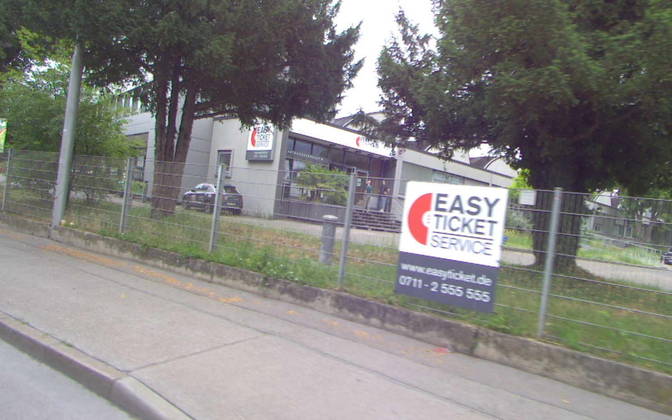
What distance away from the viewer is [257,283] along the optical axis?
635cm

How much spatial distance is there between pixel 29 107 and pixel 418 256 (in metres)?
10.9

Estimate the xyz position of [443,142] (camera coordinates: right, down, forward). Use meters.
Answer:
(2.59, -1.58, 10.71)

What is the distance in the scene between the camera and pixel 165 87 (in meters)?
11.2

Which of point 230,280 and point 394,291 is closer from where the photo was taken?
point 394,291

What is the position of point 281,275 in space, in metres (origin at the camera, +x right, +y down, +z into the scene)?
(-0.74, 0.86, 6.23)

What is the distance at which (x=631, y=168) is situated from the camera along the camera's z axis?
25.4ft

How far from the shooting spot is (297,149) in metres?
28.8

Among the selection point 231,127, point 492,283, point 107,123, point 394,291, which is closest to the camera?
point 492,283

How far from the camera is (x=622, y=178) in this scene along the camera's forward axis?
7882 mm

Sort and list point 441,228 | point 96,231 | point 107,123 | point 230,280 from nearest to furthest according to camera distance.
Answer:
point 441,228
point 230,280
point 96,231
point 107,123

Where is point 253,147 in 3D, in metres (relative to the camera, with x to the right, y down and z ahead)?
(-4.43, -3.25, 25.03)

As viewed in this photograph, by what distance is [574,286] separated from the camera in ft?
24.5

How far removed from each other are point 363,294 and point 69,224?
707 cm

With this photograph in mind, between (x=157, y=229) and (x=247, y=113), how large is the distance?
4.97 metres

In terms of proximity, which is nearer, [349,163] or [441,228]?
[441,228]

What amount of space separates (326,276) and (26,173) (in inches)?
400

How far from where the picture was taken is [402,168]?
29005mm

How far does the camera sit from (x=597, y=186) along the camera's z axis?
802 centimetres

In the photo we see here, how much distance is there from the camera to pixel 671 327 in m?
5.01

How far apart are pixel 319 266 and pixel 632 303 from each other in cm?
500

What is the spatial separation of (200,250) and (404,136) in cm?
521

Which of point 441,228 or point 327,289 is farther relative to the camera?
point 327,289
